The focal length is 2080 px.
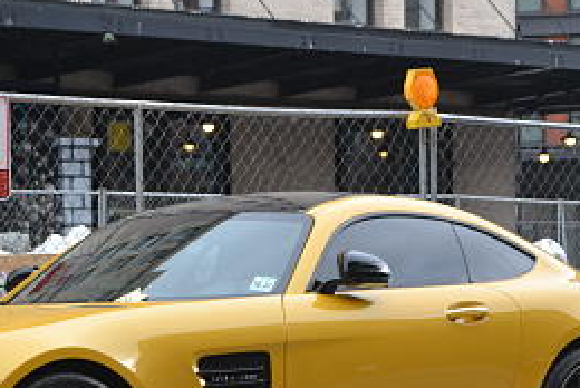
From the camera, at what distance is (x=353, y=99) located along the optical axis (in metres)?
34.8

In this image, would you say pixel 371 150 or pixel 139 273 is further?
pixel 371 150

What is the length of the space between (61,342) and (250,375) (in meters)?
0.91

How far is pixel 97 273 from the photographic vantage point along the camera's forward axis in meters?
8.55

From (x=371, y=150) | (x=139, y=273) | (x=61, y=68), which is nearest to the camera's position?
(x=139, y=273)

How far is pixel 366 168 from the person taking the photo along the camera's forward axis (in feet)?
112

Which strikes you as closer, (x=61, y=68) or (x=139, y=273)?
(x=139, y=273)

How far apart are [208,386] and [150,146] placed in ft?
73.2

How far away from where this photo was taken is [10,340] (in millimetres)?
7321

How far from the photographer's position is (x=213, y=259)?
838 centimetres

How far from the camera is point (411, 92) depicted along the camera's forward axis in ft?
45.3

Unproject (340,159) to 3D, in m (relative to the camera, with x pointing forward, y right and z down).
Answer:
(33.66, 0.80, -0.55)

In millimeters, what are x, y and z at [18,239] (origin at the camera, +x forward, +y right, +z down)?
(14963, -1953, 327)

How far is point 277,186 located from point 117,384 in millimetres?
25344

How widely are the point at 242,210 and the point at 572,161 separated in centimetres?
4996

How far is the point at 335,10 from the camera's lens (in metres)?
33.5

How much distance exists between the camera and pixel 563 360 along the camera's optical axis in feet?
30.0

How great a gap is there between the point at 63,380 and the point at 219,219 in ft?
5.06

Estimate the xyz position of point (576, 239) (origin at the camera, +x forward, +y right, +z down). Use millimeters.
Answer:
(23770, 3219, 521)

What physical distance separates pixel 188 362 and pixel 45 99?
12.4 ft

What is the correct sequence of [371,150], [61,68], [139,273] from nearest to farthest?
[139,273] < [61,68] < [371,150]

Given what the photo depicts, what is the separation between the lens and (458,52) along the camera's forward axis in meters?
29.8

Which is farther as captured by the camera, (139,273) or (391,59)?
(391,59)
